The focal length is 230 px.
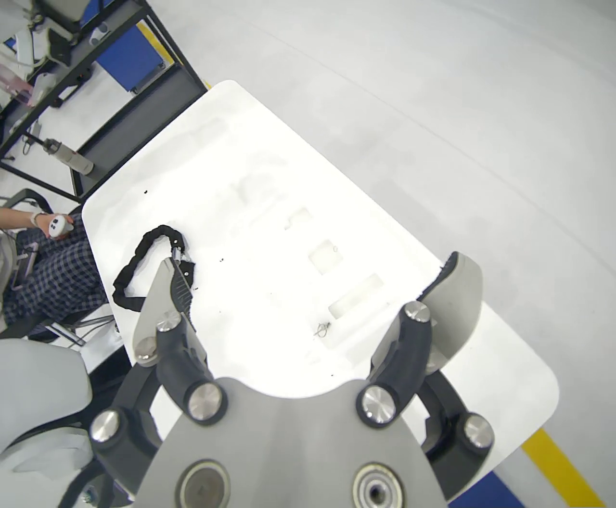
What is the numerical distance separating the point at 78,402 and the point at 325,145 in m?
1.30

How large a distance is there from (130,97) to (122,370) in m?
2.09

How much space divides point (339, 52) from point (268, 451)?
5.991 feet

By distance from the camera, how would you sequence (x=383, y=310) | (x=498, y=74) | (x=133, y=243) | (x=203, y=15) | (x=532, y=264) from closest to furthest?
(x=383, y=310) → (x=133, y=243) → (x=532, y=264) → (x=498, y=74) → (x=203, y=15)

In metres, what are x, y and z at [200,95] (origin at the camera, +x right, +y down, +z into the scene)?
(-0.445, -0.656, 0.993)

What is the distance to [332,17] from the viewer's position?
1.49m

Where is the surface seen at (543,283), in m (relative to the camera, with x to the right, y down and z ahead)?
(0.906, 0.153, 0.785)

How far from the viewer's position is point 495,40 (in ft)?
3.65

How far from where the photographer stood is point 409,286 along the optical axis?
0.36 m

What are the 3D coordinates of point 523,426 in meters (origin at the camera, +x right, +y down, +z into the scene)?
(0.315, 0.259, 0.282)

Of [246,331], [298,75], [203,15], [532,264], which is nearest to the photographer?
[246,331]

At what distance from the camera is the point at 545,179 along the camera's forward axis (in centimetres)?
87.4

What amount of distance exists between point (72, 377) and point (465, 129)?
1.60 meters

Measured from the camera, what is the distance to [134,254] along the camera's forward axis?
0.55 m

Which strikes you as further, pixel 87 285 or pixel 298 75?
pixel 298 75

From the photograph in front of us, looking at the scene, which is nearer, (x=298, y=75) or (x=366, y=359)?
(x=366, y=359)

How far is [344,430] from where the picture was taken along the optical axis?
5.3 cm

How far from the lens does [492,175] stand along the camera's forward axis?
0.94 meters

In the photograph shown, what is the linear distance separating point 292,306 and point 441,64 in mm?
1519

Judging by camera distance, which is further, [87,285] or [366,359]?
[87,285]

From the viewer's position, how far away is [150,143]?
0.64 m

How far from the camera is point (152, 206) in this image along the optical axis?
1.872 ft

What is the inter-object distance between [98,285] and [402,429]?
0.92 metres
